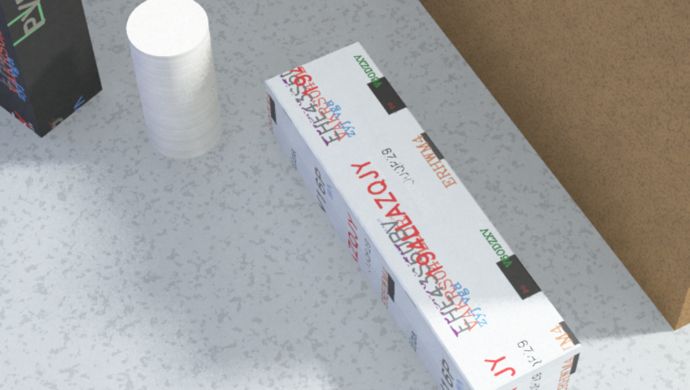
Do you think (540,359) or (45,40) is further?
(45,40)

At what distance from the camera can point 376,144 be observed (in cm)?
62.1

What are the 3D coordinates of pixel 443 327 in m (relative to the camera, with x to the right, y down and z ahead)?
(0.038, 0.051, 0.569)

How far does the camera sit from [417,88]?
68.4 cm

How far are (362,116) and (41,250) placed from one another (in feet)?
0.493

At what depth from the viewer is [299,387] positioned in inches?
23.43

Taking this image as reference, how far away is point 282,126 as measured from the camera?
2.123 ft

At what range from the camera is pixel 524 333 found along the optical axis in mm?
566

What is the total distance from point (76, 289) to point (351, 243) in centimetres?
11.9

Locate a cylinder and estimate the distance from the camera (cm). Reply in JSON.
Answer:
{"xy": [176, 76], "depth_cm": 61.6}

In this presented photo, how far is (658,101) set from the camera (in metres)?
0.541

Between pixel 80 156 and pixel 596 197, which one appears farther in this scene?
pixel 80 156

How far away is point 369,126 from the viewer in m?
0.626

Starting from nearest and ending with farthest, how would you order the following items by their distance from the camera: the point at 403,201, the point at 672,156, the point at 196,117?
the point at 672,156
the point at 403,201
the point at 196,117

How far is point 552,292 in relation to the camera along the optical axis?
2.031 feet

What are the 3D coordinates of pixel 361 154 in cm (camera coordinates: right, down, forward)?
(0.7, -1.7, 61.8)

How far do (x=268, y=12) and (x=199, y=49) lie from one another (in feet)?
0.355

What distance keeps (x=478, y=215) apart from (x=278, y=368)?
10.3cm
